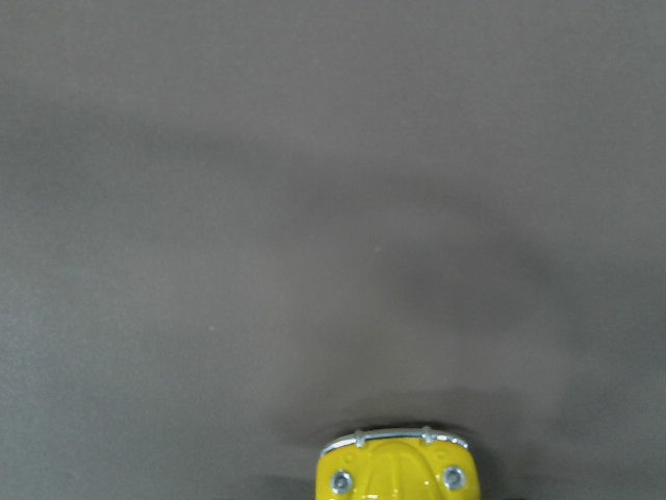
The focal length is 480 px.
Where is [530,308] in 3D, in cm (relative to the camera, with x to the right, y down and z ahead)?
(5.4, 1.6, 13.2)

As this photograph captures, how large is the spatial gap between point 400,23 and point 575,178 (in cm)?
5.6

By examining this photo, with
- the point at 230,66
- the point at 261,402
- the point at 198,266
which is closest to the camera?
the point at 230,66

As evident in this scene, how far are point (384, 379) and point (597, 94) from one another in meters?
0.092

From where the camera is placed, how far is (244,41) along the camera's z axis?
0.332 ft

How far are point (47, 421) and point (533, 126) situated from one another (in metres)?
0.162

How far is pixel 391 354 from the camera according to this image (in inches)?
5.48

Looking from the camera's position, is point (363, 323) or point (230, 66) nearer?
point (230, 66)

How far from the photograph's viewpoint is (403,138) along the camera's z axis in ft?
0.364

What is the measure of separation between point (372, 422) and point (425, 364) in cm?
2.7

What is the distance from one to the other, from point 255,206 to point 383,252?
0.034 m

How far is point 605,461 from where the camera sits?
16.1 cm

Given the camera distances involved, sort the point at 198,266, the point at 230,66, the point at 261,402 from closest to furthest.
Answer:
the point at 230,66 < the point at 198,266 < the point at 261,402

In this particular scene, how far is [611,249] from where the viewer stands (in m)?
0.124

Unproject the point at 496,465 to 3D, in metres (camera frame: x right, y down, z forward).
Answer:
(0.055, 0.071, 0.161)

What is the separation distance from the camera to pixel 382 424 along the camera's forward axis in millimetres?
152

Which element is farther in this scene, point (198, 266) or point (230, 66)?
point (198, 266)

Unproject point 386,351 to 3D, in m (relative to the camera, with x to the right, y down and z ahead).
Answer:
(0.015, 0.029, 0.139)

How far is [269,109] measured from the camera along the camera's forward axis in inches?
4.24

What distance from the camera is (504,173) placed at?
0.115 meters

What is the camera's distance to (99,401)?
0.146m

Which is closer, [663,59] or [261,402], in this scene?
[663,59]

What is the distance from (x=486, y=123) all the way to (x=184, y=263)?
0.081 m
